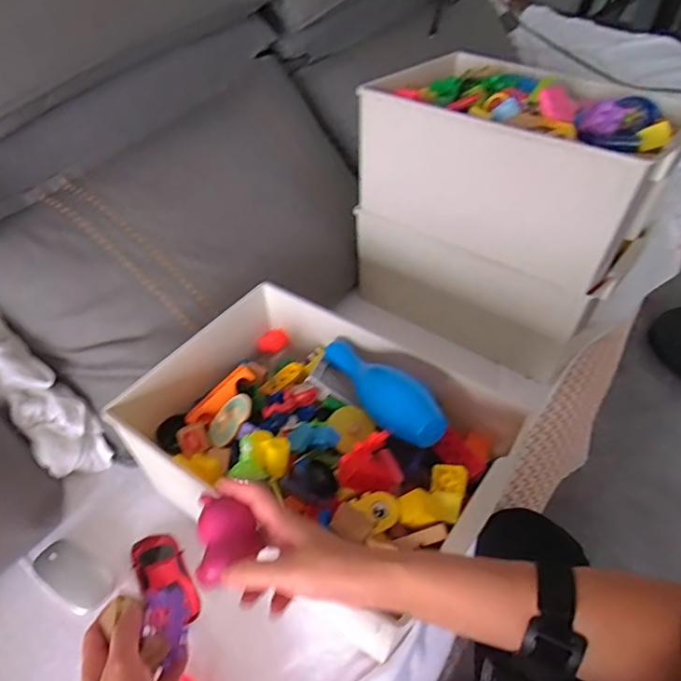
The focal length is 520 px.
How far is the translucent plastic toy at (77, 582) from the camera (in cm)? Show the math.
Endpoints: (45, 548), (104, 604)
Actual span ≈ 10.0 cm
Apparent span = √((104 - 45)² + (604 - 548)²) = 81 px
Depth = focal length × actual span / apparent span = 520 × 10.0 / 81 = 64.2 cm
